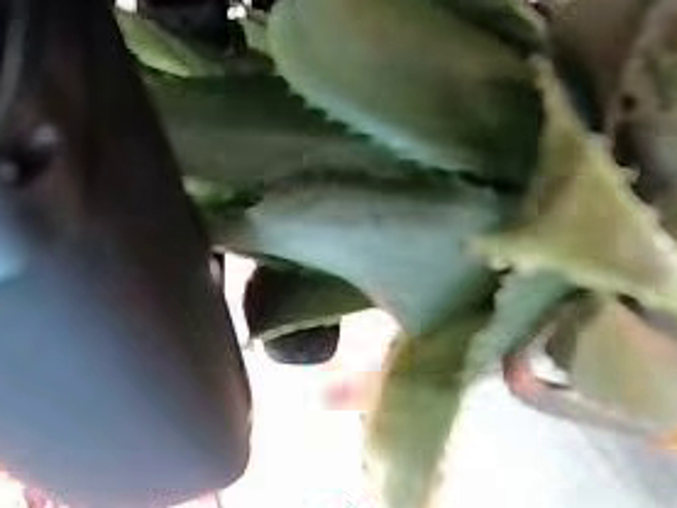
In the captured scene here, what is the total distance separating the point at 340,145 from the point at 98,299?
1.48 inches

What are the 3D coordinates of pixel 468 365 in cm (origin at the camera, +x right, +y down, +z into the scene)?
(1.5, 1.4, 9.6)

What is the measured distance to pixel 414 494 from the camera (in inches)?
3.84

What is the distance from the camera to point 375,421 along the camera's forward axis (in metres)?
0.10

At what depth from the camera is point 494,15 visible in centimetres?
8.3

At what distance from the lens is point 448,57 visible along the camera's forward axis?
0.258ft

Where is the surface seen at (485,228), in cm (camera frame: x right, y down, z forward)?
(1.6, -0.3, 8.7)

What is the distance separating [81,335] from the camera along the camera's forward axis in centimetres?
5.8

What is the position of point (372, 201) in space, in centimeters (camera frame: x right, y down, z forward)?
(0.4, -0.6, 8.6)

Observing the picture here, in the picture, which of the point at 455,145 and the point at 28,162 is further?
the point at 455,145

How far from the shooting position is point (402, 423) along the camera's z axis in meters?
0.10

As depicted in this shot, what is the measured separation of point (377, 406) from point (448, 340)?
1.3cm

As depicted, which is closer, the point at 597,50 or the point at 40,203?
the point at 40,203

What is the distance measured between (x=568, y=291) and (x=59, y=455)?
0.200 ft

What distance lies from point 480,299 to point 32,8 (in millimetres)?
65

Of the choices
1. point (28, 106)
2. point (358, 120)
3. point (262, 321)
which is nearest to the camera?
point (28, 106)

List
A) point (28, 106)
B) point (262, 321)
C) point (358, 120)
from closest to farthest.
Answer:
1. point (28, 106)
2. point (358, 120)
3. point (262, 321)

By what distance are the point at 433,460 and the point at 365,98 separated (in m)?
0.05

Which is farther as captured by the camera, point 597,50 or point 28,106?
point 597,50

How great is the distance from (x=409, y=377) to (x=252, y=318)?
2.5 centimetres

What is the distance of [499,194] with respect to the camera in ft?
0.28

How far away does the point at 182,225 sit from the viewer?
6.5 centimetres

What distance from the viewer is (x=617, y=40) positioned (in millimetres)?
88
